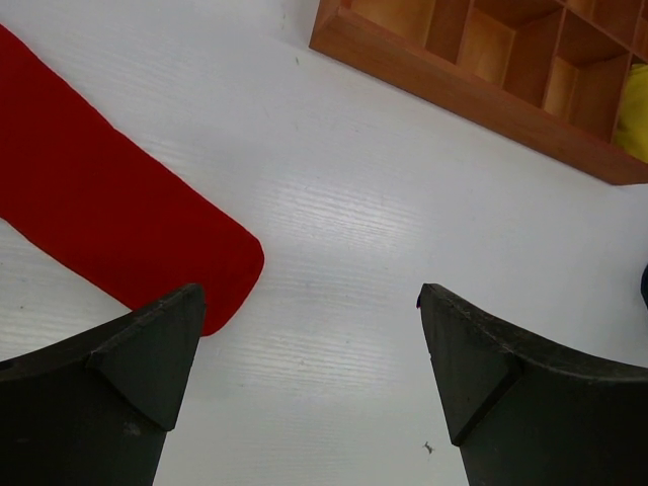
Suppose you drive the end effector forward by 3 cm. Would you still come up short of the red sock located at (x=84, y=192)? yes
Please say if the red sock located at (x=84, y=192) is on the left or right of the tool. left
